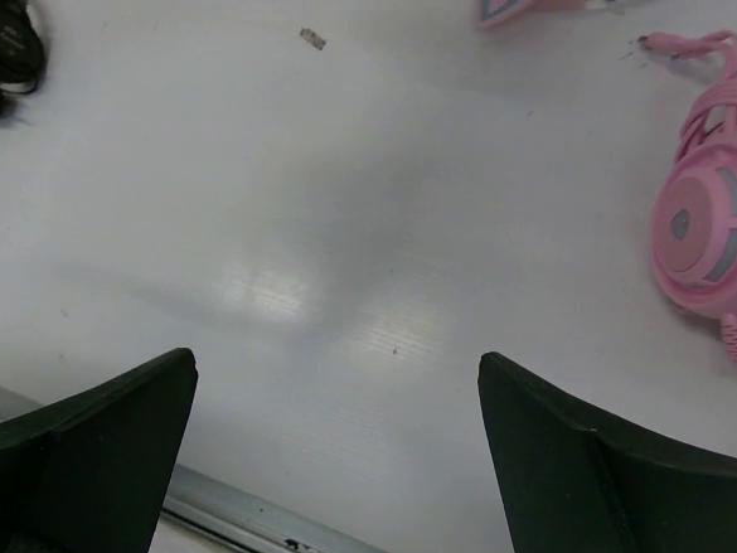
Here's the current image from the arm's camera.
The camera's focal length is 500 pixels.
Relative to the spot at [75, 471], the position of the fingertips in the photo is higher.
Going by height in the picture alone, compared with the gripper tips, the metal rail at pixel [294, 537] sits lower.
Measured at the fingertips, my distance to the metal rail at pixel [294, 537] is 26.9 cm.
